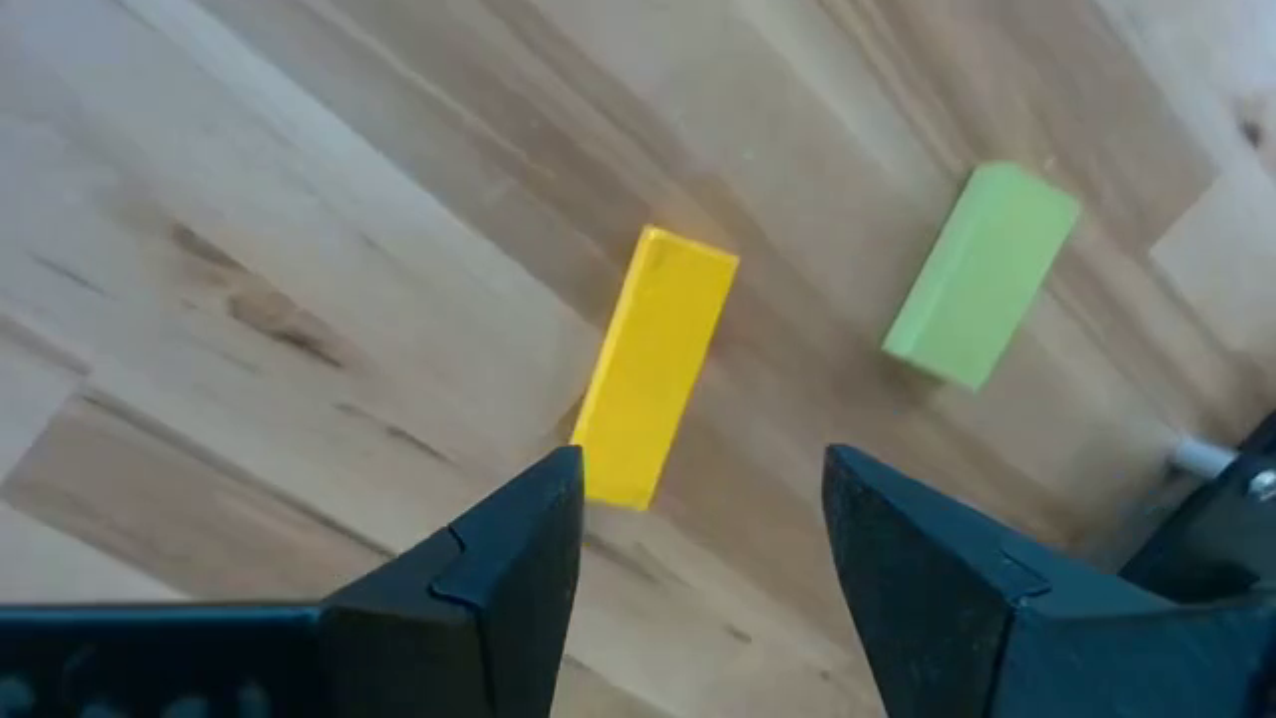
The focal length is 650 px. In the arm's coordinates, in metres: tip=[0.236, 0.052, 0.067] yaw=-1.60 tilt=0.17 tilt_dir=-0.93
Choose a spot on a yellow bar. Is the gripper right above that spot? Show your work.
Yellow bar: pixel (652, 367)
Going straight down, the gripper lands at: (657, 365)
Error right in the image ≈ -0.001 m
Error up in the image ≈ -0.001 m
Image right, in the arm's axes = (cos(yaw), sin(yaw)) = (cos(-1.60), sin(-1.60)) = (-0.029, -1.000)
Image up, in the arm's axes = (-sin(yaw), cos(yaw)) = (1.000, -0.029)
Move = error right × image right + error up × image up = -0.001 × (-0.029, -1.000) + (-0.001) × (1.000, -0.029) = (-0.001, 0.001) m
Goal = tip + move = (0.236, 0.052) + (-0.001, 0.001) = (0.235, 0.053) m
Distance to move = √((-0.001)² + 0.001²) = 0.001 m
Lined up (within 0.02 m)? 0.001 < 0.02, so yes
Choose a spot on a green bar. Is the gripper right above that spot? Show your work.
Green bar: pixel (983, 302)
Going straight down, the gripper lands at: (657, 365)
Error right in the image ≈ 0.098 m
Error up in the image ≈ 0.015 m
Image right, in the arm's axes = (cos(yaw), sin(yaw)) = (cos(-1.60), sin(-1.60)) = (-0.029, -1.000)
Image up, in the arm's axes = (-sin(yaw), cos(yaw)) = (1.000, -0.029)
Move = error right × image right + error up × image up = 0.098 × (-0.029, -1.000) + 0.015 × (1.000, -0.029) = (0.012, -0.098) m
Goal = tip + move = (0.236, 0.052) + (0.012, -0.098) = (0.248, -0.046) m
Distance to move = √(0.012² + (-0.098)²) = 0.099 m
Lined up (within 0.02 m)? 0.099 ≥ 0.02, so no
